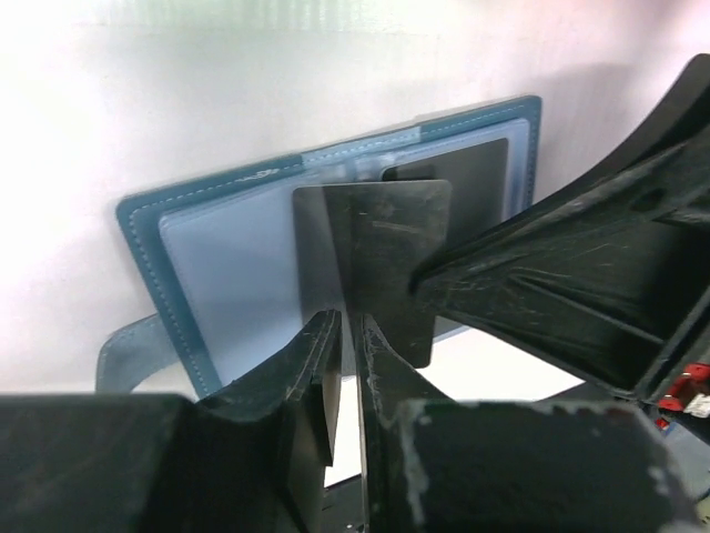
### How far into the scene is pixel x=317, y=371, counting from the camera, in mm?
The camera is 92 millimetres from pixel x=317, y=371.

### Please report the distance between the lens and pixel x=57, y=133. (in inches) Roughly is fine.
Pixel x=57, y=133 sits about 4 inches away.

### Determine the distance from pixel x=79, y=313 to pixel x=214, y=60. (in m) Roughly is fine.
Looks like 0.09 metres.

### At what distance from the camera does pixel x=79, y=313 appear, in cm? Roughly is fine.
I'd say 13 centimetres.

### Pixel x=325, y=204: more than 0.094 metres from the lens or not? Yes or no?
Yes.

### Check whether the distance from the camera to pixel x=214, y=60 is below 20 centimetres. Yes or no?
Yes.

